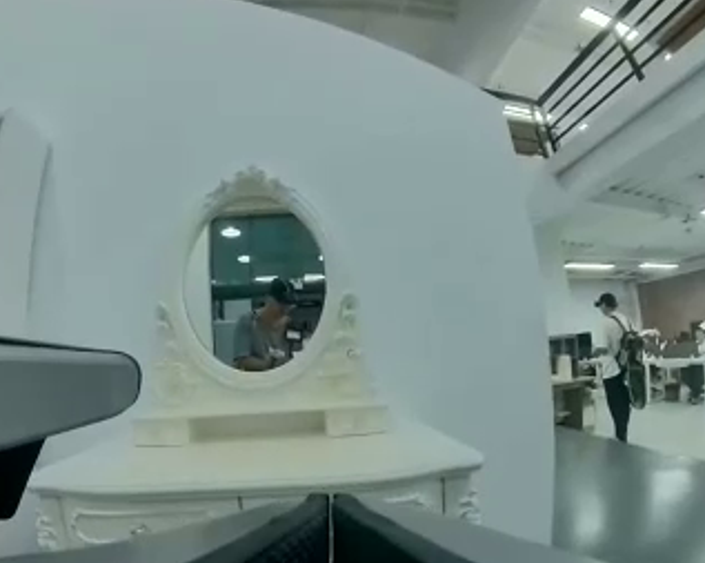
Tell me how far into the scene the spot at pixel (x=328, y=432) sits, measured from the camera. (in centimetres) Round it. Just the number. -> 83
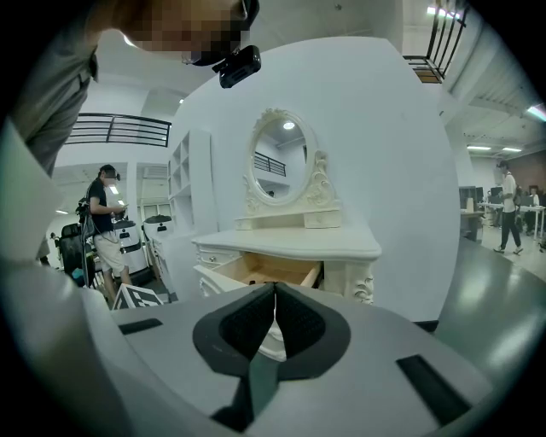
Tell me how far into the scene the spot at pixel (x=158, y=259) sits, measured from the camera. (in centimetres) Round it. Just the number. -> 117
